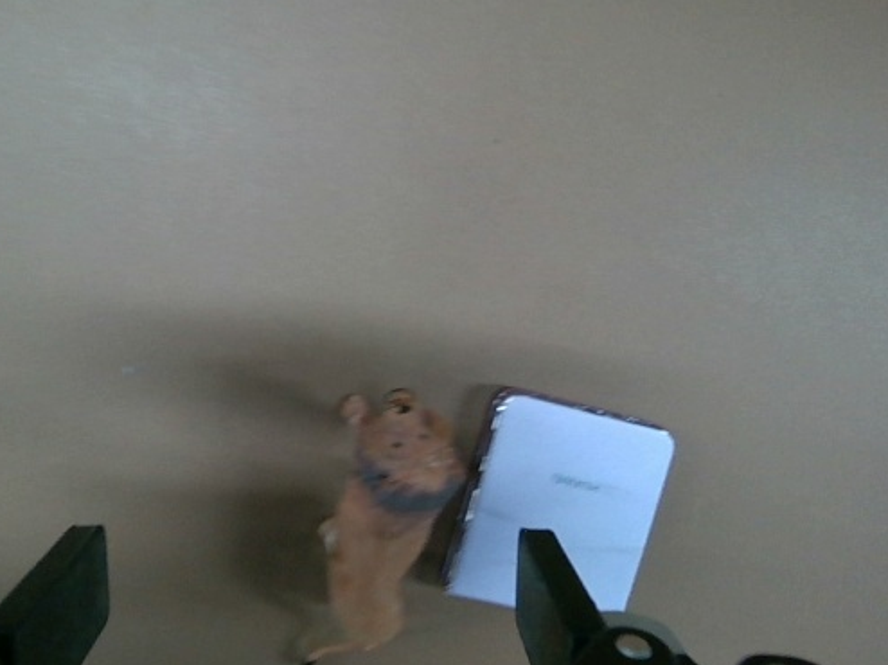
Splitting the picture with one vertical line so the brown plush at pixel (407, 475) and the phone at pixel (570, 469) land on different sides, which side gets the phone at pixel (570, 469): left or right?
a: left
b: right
b: right
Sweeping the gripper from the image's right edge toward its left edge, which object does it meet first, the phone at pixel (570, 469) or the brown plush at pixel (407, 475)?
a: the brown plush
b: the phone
b: the phone
